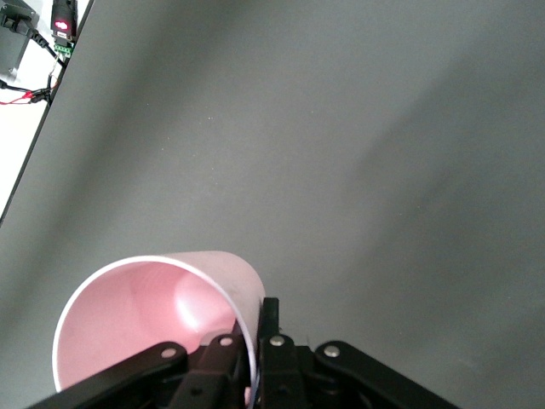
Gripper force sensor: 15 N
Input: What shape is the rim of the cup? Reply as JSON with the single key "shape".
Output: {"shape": "round"}
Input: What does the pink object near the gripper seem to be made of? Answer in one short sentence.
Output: It seems to be made of smooth plastic.
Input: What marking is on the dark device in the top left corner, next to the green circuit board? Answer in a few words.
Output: A small red and white mark
Input: Depth estimate for pixel column 442, row 348, please. [cm] Tell me briefly.
Output: About 56.6 cm from the camera.
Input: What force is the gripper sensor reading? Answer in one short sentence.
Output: The gripper force sensor reads 15 N.
